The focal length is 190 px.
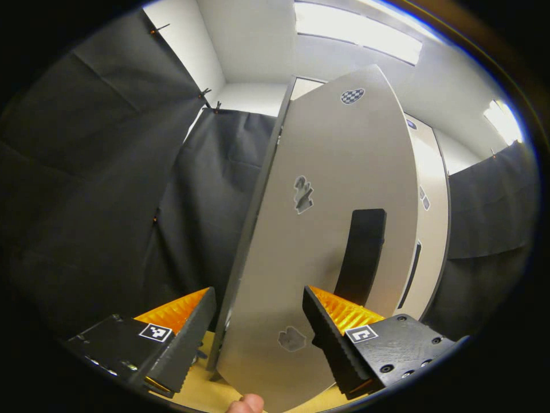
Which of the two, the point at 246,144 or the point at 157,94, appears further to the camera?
the point at 246,144

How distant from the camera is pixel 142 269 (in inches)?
27.59

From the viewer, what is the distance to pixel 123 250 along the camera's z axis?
1.890ft

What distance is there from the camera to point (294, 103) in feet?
1.288

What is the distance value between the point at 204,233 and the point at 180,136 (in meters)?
0.622

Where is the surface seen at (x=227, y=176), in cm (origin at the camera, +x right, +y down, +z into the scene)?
(-25.0, -17.9, 94.0)

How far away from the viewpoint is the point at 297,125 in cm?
34.5

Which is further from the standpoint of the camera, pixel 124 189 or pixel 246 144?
pixel 246 144

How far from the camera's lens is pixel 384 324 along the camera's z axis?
0.218 feet

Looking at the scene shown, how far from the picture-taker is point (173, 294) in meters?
0.790

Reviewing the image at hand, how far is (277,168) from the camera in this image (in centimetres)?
35.2

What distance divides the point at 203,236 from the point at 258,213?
0.634 metres

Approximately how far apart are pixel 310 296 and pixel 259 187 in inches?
10.68

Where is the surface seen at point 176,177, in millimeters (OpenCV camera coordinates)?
(-532, -181, 885)

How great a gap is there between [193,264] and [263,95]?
6.738 ft

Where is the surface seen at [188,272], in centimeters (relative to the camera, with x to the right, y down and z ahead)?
(-44.9, 39.3, 82.3)

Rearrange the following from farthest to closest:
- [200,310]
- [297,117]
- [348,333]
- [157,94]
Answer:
[157,94] > [297,117] > [200,310] > [348,333]

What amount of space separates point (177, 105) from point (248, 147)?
49.8cm

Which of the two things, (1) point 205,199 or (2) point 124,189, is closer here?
(2) point 124,189

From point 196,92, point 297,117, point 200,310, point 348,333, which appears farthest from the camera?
point 196,92

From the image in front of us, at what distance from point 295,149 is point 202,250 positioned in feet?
2.501

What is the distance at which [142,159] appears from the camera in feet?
2.071

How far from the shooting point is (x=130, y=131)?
51.1cm
